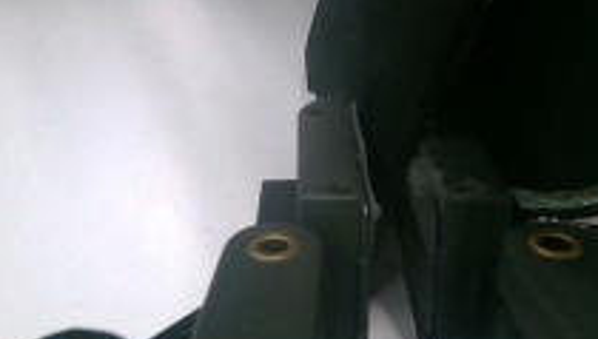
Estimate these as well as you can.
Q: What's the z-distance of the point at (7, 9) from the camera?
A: roughly 20.1 cm
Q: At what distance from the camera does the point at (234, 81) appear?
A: roughly 16.4 cm
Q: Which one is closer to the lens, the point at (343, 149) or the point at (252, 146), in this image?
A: the point at (343, 149)
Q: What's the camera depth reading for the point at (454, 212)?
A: roughly 7.2 cm
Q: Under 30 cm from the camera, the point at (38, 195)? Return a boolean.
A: true
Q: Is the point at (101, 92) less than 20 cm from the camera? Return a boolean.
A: true
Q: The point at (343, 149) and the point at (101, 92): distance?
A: roughly 11.0 cm
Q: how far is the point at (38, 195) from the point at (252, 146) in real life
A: roughly 5.5 cm
